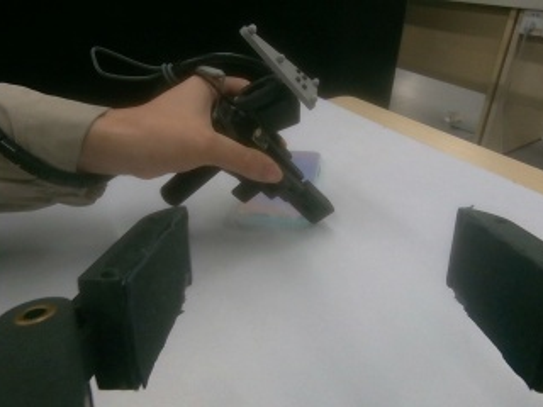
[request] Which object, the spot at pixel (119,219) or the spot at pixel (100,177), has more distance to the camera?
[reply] the spot at pixel (119,219)
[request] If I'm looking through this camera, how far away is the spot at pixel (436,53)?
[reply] 173.5 centimeters
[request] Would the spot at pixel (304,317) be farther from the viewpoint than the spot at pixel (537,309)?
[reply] yes
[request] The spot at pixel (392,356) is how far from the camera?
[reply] 23.6 centimeters
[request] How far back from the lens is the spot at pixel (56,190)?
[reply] 26.7 centimeters
